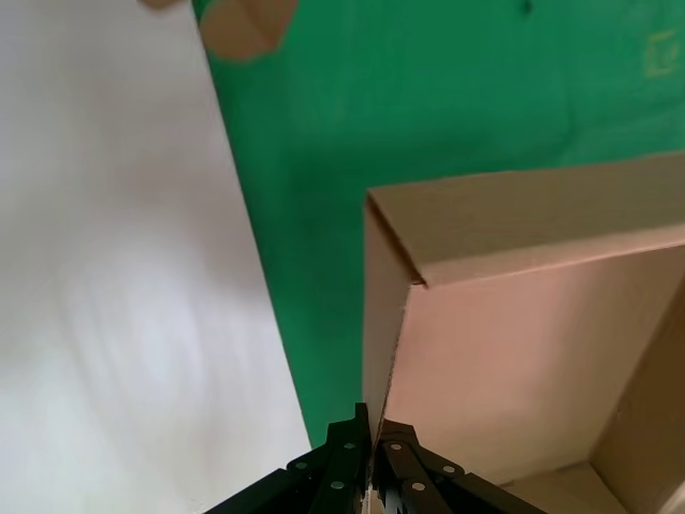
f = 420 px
Comparing the surface at (105, 376) with the surface at (349, 327), the object at greater depth is the surface at (349, 327).
The surface at (290, 146) sits 285 millimeters from the camera.
Measured in 3D, the distance from the surface at (105, 376) to the surface at (197, 383) is 55 millimeters.
Measured from the camera, the surface at (48, 105) is 234 millimeters away.
The scene depth at the surface at (184, 77) is 255 millimeters.
Judging by eye, the surface at (220, 130) is 267 millimeters from the camera.
The distance between the lens and the surface at (197, 383) is 282 millimeters.
